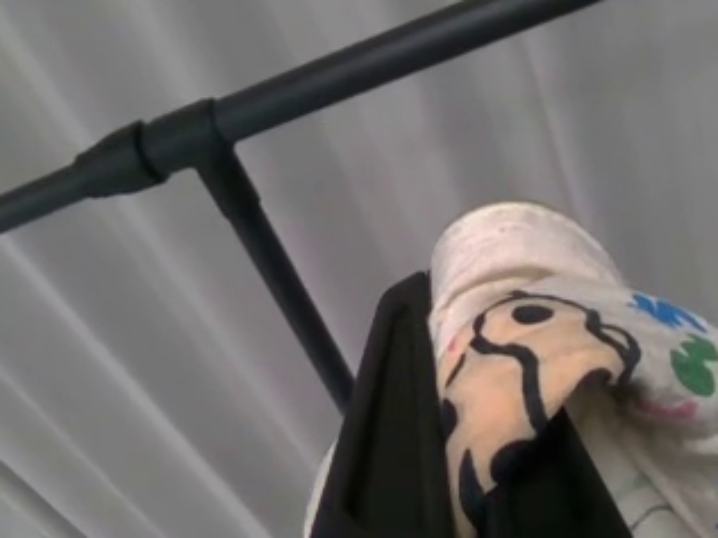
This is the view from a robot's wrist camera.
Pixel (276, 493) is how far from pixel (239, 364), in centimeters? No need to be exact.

It's about 35 centimeters.

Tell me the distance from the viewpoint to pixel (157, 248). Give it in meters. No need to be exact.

Pixel (157, 248) sits about 1.14 meters away.

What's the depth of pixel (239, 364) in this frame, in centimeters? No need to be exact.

Close to 129 centimeters.

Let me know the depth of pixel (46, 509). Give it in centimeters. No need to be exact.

Roughly 146 centimeters from the viewpoint.

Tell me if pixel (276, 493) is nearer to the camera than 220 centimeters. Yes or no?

yes

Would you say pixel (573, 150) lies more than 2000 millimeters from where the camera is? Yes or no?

no

